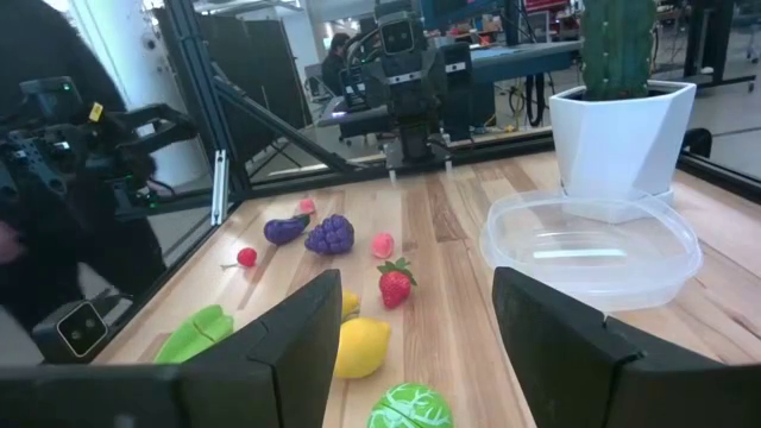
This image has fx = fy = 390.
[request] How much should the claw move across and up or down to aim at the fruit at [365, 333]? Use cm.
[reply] 2.4 cm left, 13.4 cm down.
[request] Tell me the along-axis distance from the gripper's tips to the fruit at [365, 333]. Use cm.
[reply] 15.3 cm.
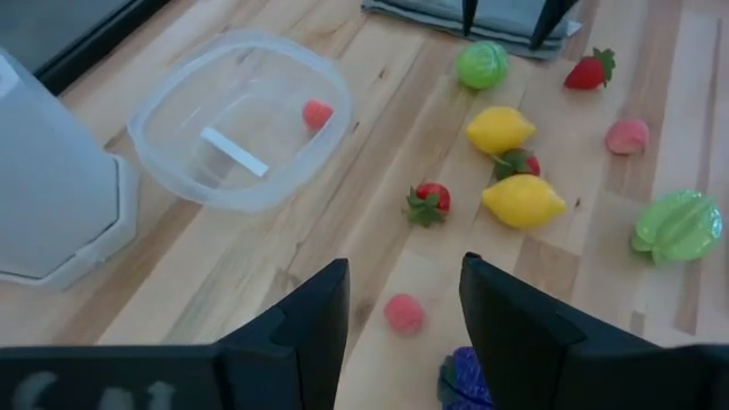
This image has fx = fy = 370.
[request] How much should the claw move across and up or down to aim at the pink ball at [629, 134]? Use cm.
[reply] 22.4 cm right, 0.6 cm up.
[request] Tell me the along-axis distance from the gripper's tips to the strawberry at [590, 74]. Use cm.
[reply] 29.3 cm.
